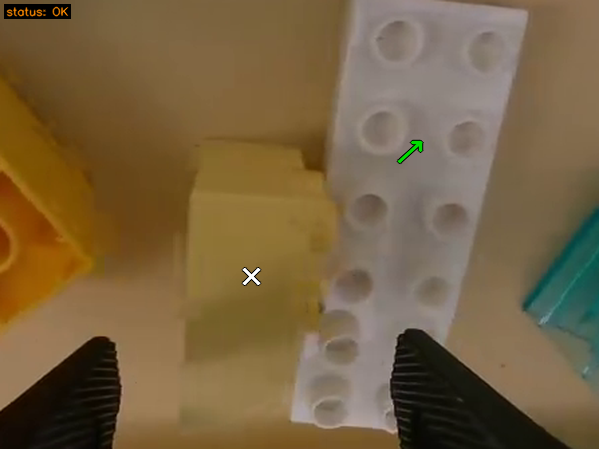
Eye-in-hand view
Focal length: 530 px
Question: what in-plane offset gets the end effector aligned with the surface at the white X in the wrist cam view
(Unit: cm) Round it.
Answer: Left 0 cm and up 2 cm.

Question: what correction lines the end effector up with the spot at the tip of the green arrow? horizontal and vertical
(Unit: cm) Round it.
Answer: Right 3 cm and up 3 cm.

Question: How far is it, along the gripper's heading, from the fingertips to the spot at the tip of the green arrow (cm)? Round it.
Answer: 3 cm.

